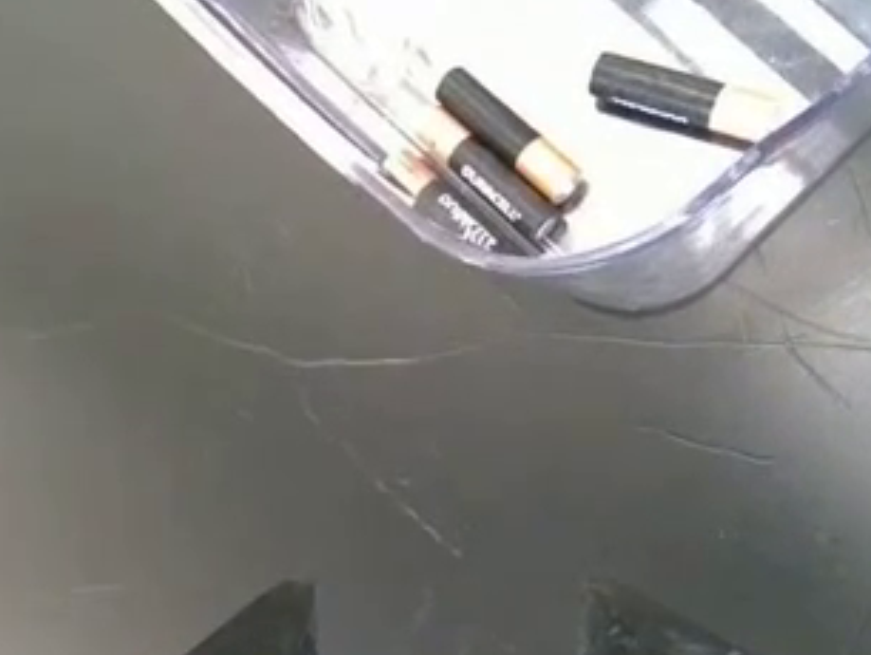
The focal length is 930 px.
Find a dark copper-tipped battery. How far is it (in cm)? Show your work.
Pixel: (650, 92)
Endpoints: (590, 77), (778, 124)
Size in pixels = √((778 - 590)² + (124 - 77)²) = 194 px
True size ≈ 4.5 cm
Distance = focal length × true size / size in pixels = 930 × 4.5 / 194 = 21.6 cm
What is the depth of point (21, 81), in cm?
30.3
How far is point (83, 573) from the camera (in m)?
0.290
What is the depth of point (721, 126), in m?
0.216
